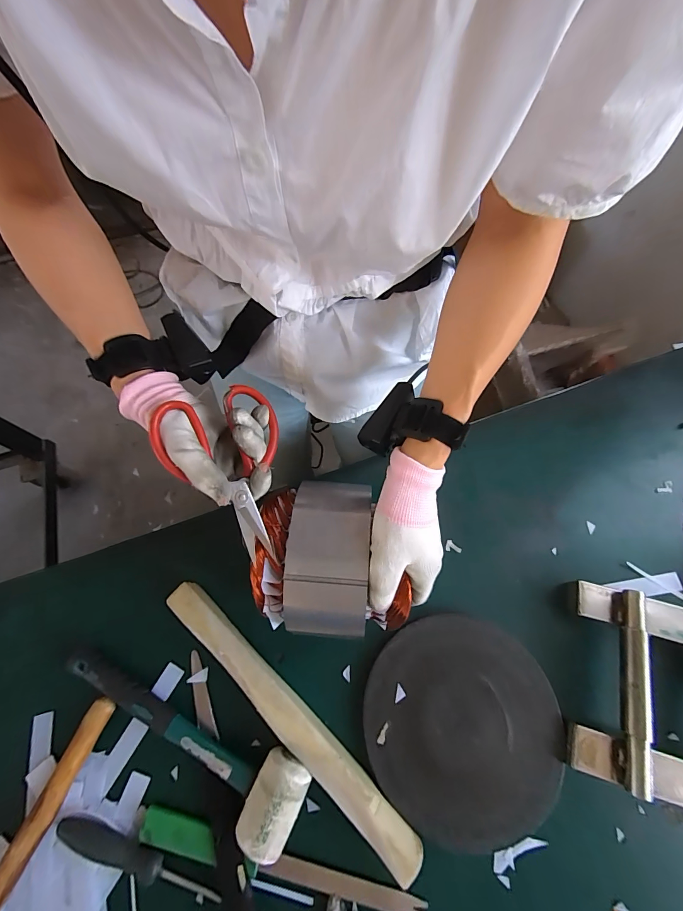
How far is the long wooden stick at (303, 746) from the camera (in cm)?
36.3
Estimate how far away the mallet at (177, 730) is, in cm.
35.6
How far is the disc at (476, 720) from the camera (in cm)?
36.5
